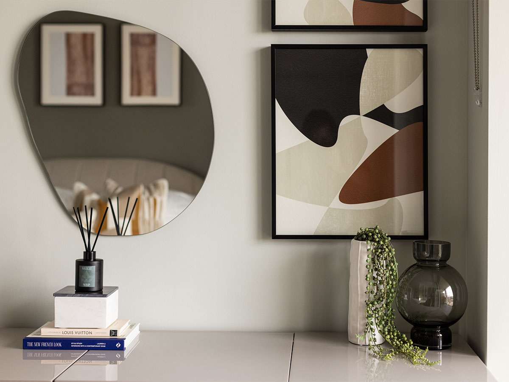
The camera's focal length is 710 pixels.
Work out how long the blue book @ 81,341 is. Use m. -> 0.26 m
To grasp the black reed diffuser bottle @ 89,259, what opening width is needed, in m? -> 0.06 m
Would the smoked glass vase @ 432,295 go between two walls 0.07 m apart? Return a boolean. -> false
